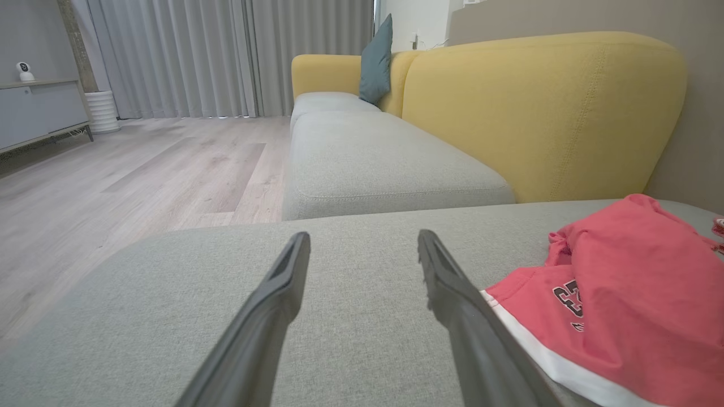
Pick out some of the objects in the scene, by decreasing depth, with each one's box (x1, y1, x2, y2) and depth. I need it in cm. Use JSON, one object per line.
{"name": "gray curtain", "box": [247, 0, 374, 116], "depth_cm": 308.9}
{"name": "gray curtain", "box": [89, 0, 257, 118], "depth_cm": 296.5}
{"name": "white plant pot", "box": [85, 91, 120, 135], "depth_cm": 241.4}
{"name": "teal pillow", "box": [359, 14, 393, 104], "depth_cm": 172.8}
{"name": "yellow gray sofa", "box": [283, 32, 687, 220], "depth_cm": 55.4}
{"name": "yellow gray sofa", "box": [0, 34, 681, 407], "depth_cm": 23.5}
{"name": "red shirt", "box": [483, 194, 724, 407], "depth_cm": 20.1}

